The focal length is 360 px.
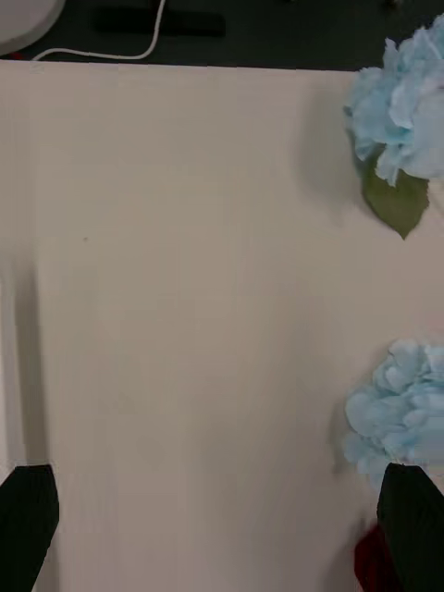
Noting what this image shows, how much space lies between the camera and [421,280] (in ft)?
1.15

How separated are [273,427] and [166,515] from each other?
11.0 cm

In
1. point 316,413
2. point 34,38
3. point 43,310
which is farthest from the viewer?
point 34,38

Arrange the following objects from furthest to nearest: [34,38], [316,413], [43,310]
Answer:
[34,38] → [316,413] → [43,310]

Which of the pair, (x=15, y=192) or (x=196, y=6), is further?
(x=196, y=6)

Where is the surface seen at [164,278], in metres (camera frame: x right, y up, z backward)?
(-0.047, 0.015, -0.303)

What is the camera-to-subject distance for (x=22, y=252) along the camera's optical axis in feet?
0.93

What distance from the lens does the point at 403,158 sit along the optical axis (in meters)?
0.29

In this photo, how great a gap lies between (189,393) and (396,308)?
0.686ft

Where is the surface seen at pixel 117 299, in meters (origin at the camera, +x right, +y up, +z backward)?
(-0.084, -0.002, -0.295)

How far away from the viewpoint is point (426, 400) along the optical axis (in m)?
0.28

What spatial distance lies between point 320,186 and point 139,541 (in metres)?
0.34

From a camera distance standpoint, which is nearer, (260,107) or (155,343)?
(155,343)

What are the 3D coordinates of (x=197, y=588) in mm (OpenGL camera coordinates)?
(-18, -232, -284)

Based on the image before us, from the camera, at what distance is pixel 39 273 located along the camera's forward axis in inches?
11.25

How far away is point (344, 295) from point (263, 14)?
4.063 feet

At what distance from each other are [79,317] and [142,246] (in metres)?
0.08

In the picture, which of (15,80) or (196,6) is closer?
(15,80)

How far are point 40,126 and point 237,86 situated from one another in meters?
0.18

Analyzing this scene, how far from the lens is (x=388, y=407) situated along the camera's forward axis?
0.988 ft

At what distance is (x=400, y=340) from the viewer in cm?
34.0

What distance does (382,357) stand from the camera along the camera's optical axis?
33.5 centimetres

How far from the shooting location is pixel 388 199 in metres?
0.34
